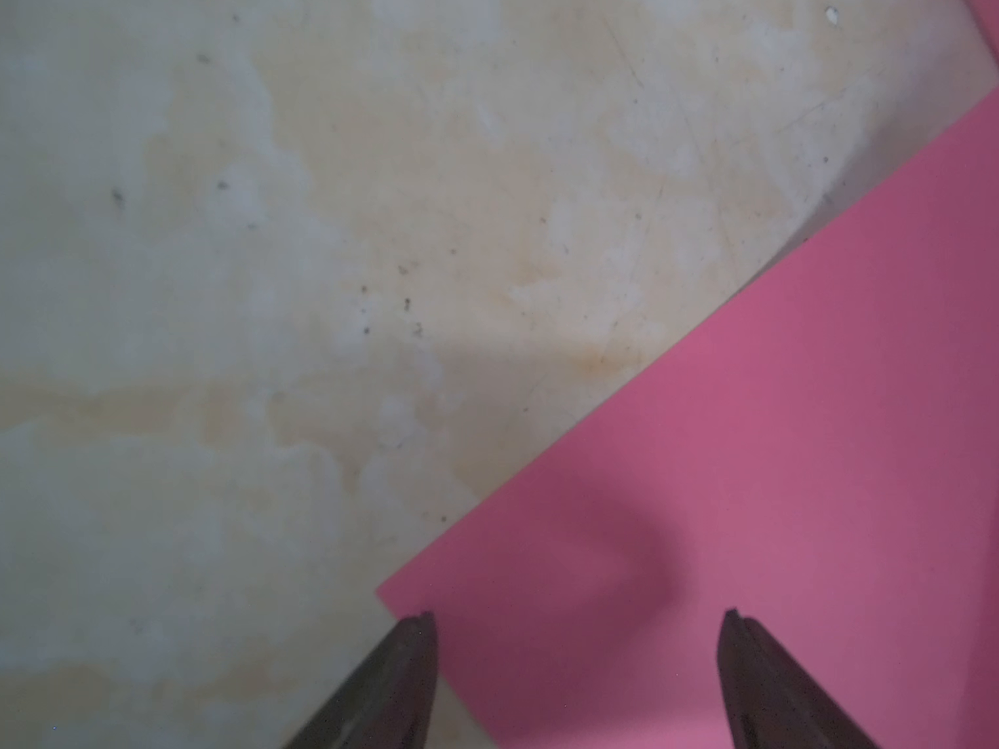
Relative to the end effector, the pink sheet seen at [889, 466] falls on the right.
The z-distance from the camera to the pink sheet seen at [889, 466] is 11.4 centimeters.
